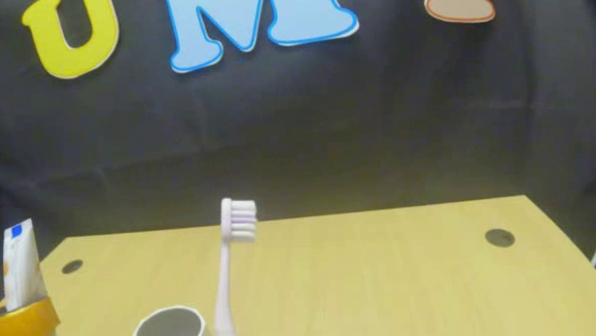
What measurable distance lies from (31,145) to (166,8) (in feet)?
1.87

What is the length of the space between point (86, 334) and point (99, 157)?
496 millimetres

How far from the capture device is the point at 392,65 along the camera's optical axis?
0.55 metres

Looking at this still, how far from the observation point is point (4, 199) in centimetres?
77.2

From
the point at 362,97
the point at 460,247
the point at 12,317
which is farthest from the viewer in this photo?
the point at 362,97

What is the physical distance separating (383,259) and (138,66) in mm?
648

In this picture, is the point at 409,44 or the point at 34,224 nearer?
the point at 409,44

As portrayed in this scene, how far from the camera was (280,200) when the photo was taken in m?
0.69

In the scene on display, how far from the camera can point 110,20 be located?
23.62 inches

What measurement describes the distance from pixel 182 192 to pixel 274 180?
0.22 m

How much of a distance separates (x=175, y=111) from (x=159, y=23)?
8.97 inches

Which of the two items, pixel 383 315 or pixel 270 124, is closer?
pixel 383 315

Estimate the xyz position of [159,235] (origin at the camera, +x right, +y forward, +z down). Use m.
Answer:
(-0.323, 0.707, 0.174)

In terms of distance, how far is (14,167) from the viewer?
2.389 ft

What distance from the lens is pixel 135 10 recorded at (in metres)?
0.59

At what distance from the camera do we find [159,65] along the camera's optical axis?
0.63 metres

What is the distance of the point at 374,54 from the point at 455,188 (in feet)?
1.09

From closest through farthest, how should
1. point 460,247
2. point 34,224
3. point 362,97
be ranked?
point 460,247
point 362,97
point 34,224

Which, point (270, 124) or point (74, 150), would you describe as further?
point (74, 150)

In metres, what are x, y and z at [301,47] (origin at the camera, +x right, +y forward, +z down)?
(0.015, 0.559, -0.244)

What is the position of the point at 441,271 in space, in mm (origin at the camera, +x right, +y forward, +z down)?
(226, 450, 164)

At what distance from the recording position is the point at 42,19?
580 millimetres

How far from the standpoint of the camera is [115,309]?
1.449 ft
